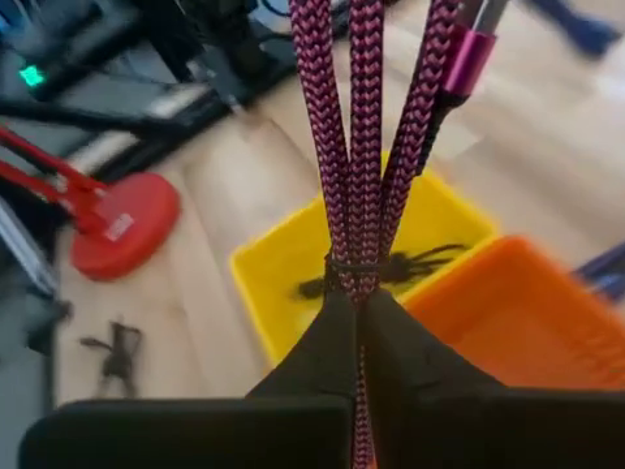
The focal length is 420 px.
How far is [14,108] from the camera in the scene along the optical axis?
0.48m

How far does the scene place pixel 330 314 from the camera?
8.8 cm

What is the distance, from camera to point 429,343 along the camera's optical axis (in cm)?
7.5

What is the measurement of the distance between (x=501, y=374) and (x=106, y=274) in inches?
16.04

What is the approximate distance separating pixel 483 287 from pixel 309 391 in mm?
214

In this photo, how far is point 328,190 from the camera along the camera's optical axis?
0.305ft

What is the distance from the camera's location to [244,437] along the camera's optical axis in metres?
0.04

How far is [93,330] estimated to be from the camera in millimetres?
439

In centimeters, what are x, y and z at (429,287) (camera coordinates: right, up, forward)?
(6.4, -2.9, 23.3)

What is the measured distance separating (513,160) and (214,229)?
0.30 meters

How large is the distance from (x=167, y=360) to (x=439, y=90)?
0.36 metres

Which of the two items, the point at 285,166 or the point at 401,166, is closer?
the point at 401,166

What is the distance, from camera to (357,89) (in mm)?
82

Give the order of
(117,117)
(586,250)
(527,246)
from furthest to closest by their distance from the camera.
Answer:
1. (117,117)
2. (586,250)
3. (527,246)

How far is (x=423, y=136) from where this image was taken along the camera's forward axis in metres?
0.09

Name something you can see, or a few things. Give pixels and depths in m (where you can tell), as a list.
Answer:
- metallic pink plug sleeve (469, 61): 0.079 m
- magenta strands (366, 143)

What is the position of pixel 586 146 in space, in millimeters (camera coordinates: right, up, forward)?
(218, 70, 332)

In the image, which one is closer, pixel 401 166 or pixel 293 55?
pixel 401 166
